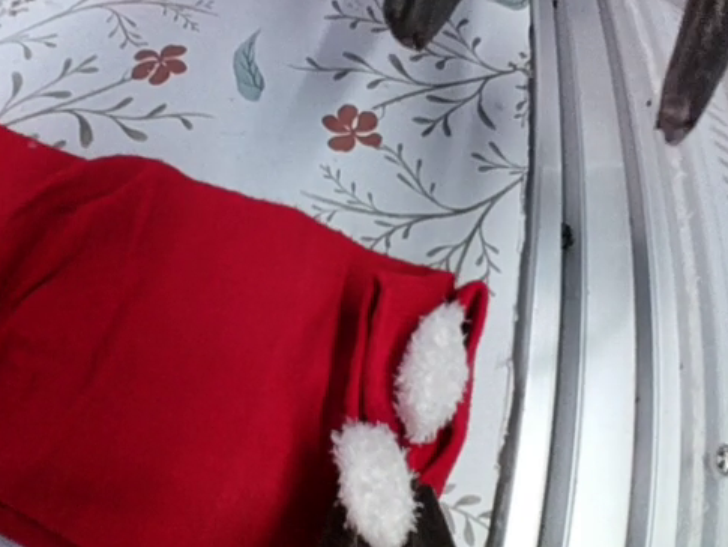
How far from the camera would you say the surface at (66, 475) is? Looks like 7.9 cm.
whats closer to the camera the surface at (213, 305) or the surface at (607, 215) The surface at (213, 305) is in front.
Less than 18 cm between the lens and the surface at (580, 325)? yes
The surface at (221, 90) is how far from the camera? 14.0 cm from the camera.
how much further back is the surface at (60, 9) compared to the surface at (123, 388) Roughly 4.9 cm farther from the camera.
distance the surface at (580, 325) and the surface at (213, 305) They're about 10.0 cm apart.
